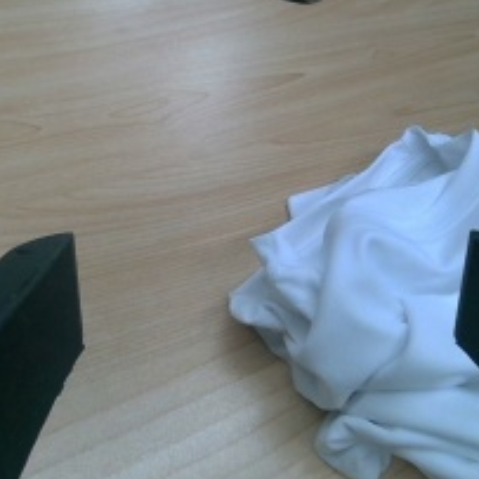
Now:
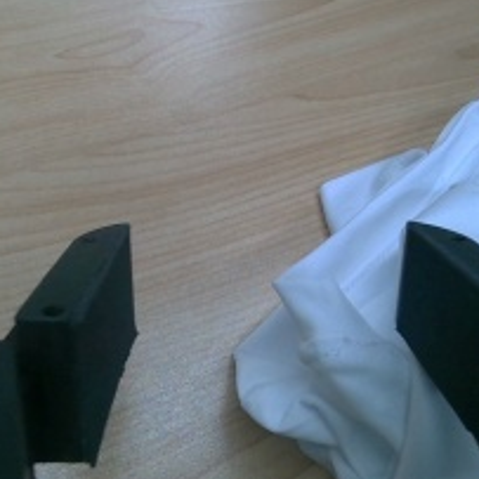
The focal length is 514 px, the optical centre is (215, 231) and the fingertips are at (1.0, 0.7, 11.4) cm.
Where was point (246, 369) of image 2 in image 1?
[236, 299]
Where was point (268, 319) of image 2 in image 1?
[253, 276]
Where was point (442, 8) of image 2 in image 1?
[384, 80]
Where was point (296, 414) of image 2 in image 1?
[261, 315]
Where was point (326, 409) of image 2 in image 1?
[277, 309]
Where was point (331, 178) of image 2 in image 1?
[298, 193]
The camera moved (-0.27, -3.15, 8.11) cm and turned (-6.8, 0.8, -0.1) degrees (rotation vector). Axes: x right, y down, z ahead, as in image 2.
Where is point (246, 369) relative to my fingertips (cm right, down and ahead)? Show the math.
Same point in image 1: (236, 299)
Lens distortion: small
With the camera's turn undone = (236, 299) rotated by (6.8, -0.8, 0.1) degrees = (229, 238)
Shift in y = 238 − 369 = -131 px
Pixels from centre = 238 − 231 = 7 px
Depth = (focal length × move down − pixels from centre × move ahead) ÷ shift = (514 × (-3.15) − 7 × 8.11) ÷ (-131) = (-1619.1 − 56.77) ÷ (-131) = -1675.87 ÷ (-131) = 12.8 cm
Right of the camera = (x − centre x) × depth ÷ focal length = (246 − 215) × 12.8 ÷ 514 = 0.8 cm
Down from the camera = (y − centre y) × depth ÷ focal length = (369 − 231) × 12.8 ÷ 514 = 3.4 cm
From the fingertips = (right, down, depth) − fingertips = (0.8, 3.4, 12.8) − (1.0, 0.7, 11.4) = (-0.2, 2.7, 1.4) cm
Is that point where the fingertips would close? no
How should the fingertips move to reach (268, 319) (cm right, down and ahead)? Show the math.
Same point in image 1: (253, 276)
Lens distortion: small
With the camera's turn undone = (253, 276) rotated by (6.8, -0.8, 0.1) degrees = (246, 215)
Shift in y = 215 − 319 = -104 px
Pixels from centre = 215 − 231 = -16 px
Depth = (focal length × move down − pixels from centre × move ahead) ÷ shift = (514 × (-3.15) − (-16) × 8.11) ÷ (-104) = (-1619.1 − (-129.76)) ÷ (-104) = -1489.34 ÷ (-104) = 14.3 cm
Right of the camera = (x − centre x) × depth ÷ focal length = (268 − 215) × 14.3 ÷ 514 = 1.5 cm
Down from the camera = (y − centre y) × depth ÷ focal length = (319 − 231) × 14.3 ÷ 514 = 2.4 cm
From the fingertips = (right, down, depth) − fingertips = (1.5, 2.4, 14.3) − (1.0, 0.7, 11.4) = (0.5, 1.7, 2.9) cm
Is that point where the fingertips would close? no
